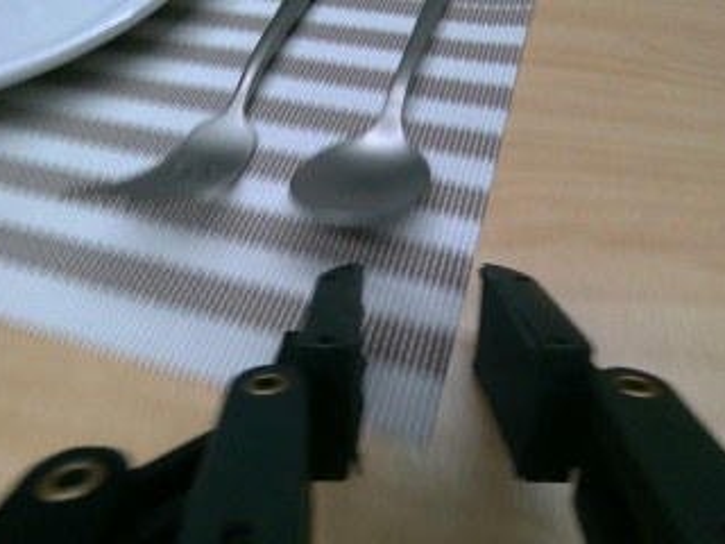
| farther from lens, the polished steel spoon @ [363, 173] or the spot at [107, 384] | polished steel spoon @ [363, 173] |
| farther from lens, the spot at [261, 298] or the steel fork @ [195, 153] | steel fork @ [195, 153] |
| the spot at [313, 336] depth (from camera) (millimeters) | 73 |
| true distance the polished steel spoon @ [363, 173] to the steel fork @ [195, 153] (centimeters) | 5.3 |
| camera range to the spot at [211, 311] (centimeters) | 12.2 |
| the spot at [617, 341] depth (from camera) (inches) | 4.3 |
